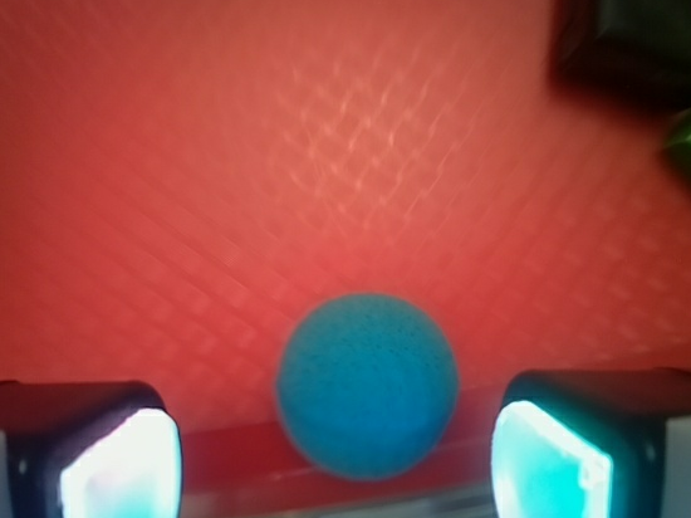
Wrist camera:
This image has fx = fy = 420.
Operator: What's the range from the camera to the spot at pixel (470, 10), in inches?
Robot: That's 5.0 inches.
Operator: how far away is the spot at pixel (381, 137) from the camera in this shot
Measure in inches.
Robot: About 4.9 inches.
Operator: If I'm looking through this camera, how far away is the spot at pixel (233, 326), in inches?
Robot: The camera is 4.8 inches from the spot at pixel (233, 326).
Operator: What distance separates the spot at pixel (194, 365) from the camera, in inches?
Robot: It's roughly 4.7 inches from the lens.
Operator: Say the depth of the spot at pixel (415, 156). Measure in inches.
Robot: About 4.9 inches.
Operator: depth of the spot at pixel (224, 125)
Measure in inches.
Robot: About 4.9 inches.
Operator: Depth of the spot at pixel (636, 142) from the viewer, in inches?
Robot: That's 5.0 inches.
